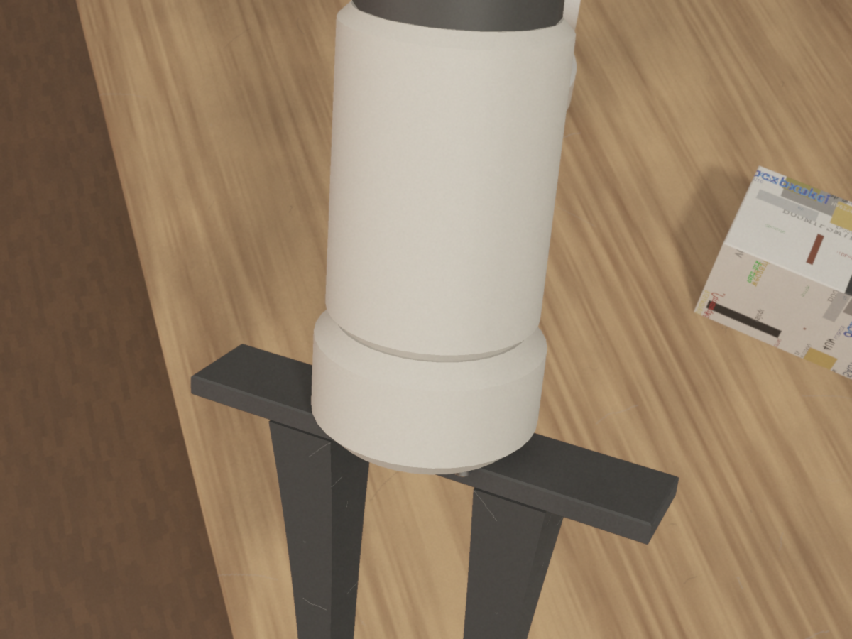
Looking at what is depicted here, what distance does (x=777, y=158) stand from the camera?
788 millimetres

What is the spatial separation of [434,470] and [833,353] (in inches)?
19.03

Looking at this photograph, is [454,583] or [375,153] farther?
[454,583]

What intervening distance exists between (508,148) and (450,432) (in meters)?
0.067

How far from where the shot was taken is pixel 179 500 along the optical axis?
5.038 feet

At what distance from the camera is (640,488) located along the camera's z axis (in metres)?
0.278

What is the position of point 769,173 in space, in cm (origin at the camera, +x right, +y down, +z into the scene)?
(20.1, -8.5, 68.4)

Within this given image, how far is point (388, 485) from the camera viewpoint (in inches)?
26.20

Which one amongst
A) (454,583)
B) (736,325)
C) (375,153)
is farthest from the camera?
(736,325)

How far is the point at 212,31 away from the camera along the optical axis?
2.743ft

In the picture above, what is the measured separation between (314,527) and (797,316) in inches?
17.49

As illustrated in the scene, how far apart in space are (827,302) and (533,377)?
0.432 metres

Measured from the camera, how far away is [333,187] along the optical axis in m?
0.263

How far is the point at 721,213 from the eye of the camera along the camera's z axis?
765mm

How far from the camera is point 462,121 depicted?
23.8 cm

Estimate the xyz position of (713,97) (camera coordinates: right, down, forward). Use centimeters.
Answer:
(20.0, -15.4, 81.4)

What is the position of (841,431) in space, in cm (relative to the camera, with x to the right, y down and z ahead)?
(24.5, 6.6, 68.8)

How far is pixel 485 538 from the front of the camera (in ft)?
0.947

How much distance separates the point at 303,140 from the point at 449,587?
1.053ft

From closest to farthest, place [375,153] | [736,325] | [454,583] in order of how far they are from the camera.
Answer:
[375,153] < [454,583] < [736,325]

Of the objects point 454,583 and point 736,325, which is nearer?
point 454,583

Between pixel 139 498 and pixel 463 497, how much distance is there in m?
0.969
